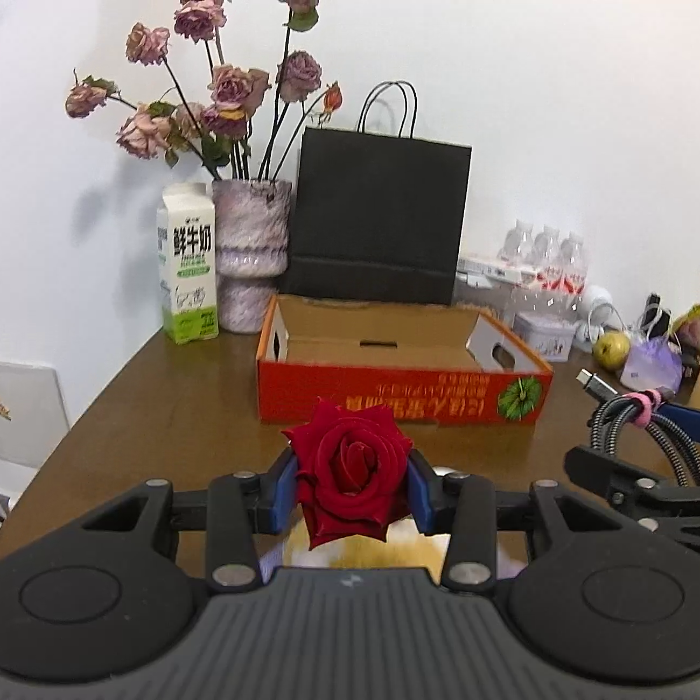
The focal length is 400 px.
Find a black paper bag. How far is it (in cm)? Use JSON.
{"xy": [382, 216], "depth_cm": 57.0}
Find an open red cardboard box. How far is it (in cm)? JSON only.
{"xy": [404, 388], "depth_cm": 40.5}
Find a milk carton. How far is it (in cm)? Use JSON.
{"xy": [188, 264], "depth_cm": 53.4}
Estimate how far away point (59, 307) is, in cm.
69.7
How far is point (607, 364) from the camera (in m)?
0.62
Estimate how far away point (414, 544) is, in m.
0.21
